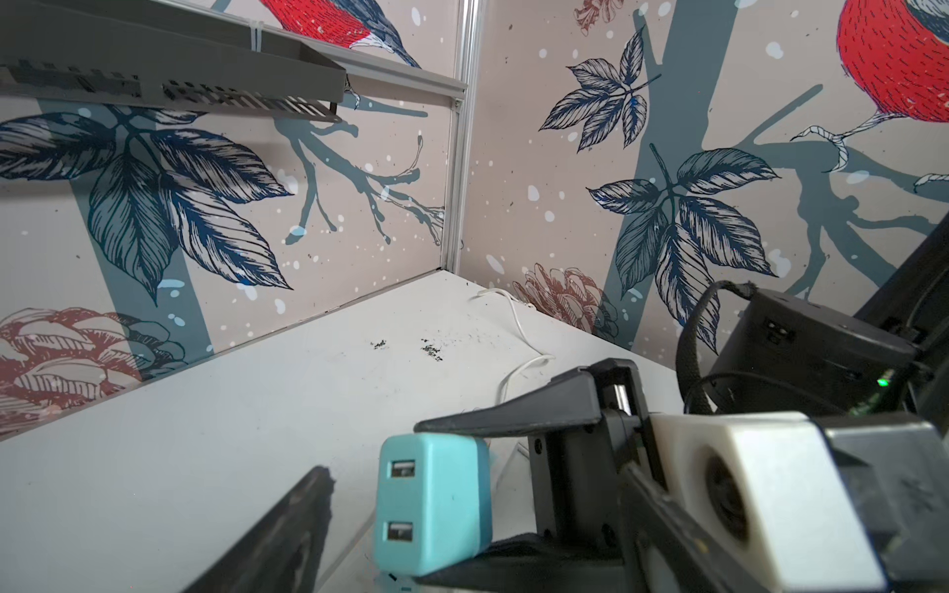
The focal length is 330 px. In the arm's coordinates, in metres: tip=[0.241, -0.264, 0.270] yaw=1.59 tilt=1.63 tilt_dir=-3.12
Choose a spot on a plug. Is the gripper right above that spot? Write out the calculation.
Plug: pixel (431, 500)
Spot straight below the gripper: (455, 588)
Offset right in the image ≈ -0.010 m
Offset up in the image ≈ 0.012 m
Image right, in the arm's axes = (cos(yaw), sin(yaw)) = (cos(1.59), sin(1.59)) = (-0.019, 1.000)
Image up, in the arm's axes = (-sin(yaw), cos(yaw)) = (-1.000, -0.019)
Move = offset right · image right + offset up · image up = -0.010 · (-0.019, 1.000) + 0.012 · (-1.000, -0.019) = (-0.012, -0.010) m
Goal = tip + move = (0.241, -0.264) + (-0.012, -0.010) = (0.229, -0.274) m
Length of the move = √((-0.012)² + (-0.010)²) = 0.016 m
Lined up (within 0.02 m)? 0.016 < 0.02, so yes
